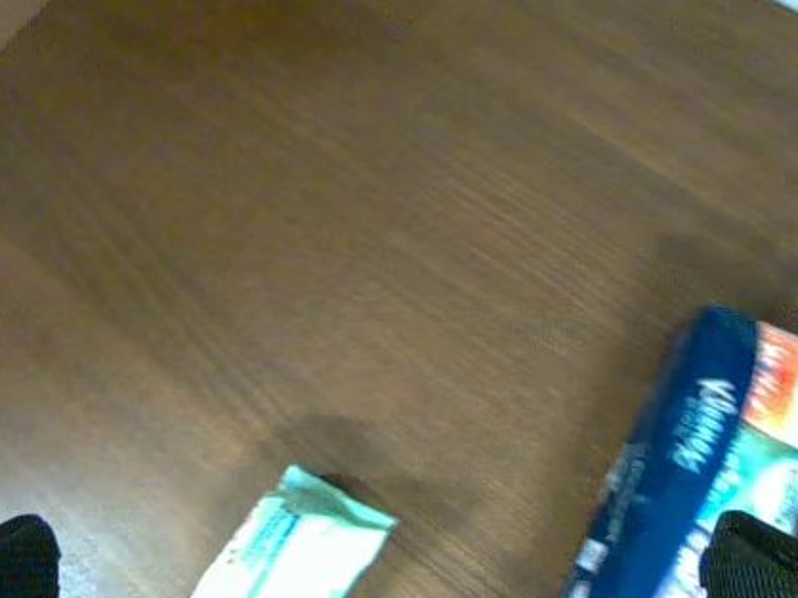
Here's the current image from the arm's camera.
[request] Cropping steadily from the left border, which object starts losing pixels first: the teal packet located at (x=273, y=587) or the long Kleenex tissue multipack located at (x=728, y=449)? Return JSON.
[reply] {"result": "the teal packet"}
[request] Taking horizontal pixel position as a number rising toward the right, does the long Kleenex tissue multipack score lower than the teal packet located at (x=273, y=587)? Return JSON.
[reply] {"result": "no"}
